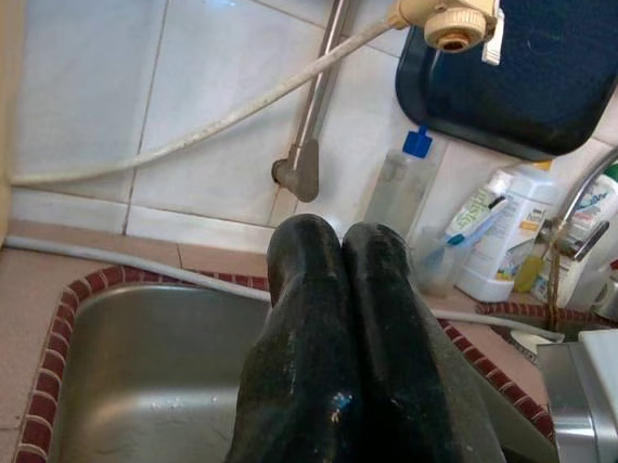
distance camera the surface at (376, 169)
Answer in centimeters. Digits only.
57.0
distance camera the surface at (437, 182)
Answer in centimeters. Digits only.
61.7
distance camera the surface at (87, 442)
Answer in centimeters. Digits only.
38.3
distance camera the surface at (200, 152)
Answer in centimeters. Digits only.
47.5
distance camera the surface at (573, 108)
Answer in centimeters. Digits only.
53.2
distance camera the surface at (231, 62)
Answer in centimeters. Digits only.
45.5
